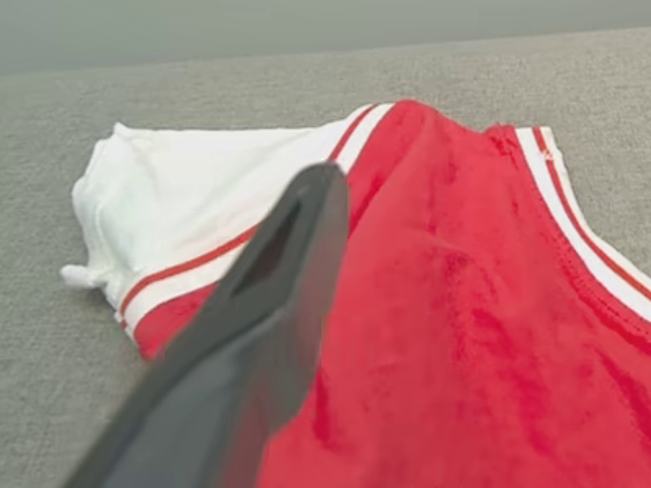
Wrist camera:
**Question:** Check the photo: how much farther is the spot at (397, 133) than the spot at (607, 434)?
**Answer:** Around 10.7 centimeters, I think.

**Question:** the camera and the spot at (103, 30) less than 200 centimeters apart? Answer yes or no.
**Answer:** Yes

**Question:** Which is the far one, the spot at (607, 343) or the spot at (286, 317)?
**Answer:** The spot at (607, 343).

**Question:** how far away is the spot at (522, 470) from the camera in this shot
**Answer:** The depth is 22.4 centimeters.

